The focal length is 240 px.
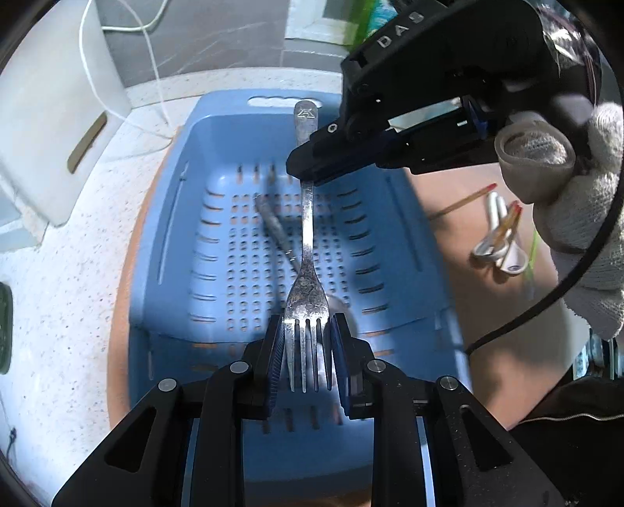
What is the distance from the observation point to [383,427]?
1.93 inches

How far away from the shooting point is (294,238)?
0.21 metres

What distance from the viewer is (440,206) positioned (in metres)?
0.24

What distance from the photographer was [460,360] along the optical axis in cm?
10.9

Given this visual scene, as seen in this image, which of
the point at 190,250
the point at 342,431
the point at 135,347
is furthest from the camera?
the point at 190,250

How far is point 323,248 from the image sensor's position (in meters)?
0.21

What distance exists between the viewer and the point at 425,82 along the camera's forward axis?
0.06m

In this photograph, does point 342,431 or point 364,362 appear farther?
point 342,431

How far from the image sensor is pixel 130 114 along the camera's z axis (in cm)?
29.1

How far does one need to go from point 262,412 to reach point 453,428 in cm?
5.8

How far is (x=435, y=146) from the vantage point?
0.11 metres

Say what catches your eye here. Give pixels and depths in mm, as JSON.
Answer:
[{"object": "perforated blue plastic basket", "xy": [203, 164], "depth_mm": 200}, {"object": "silver metal fork", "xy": [307, 273], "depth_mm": 137}]

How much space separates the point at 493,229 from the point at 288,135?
10.26 inches

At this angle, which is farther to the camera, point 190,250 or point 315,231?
point 315,231

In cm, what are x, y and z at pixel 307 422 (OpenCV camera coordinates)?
(-0.1, 11.8, 14.5)

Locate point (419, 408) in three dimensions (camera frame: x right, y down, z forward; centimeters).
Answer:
(3.6, 4.9, 6.1)

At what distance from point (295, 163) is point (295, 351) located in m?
0.10

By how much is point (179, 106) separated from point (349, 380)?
0.45 metres
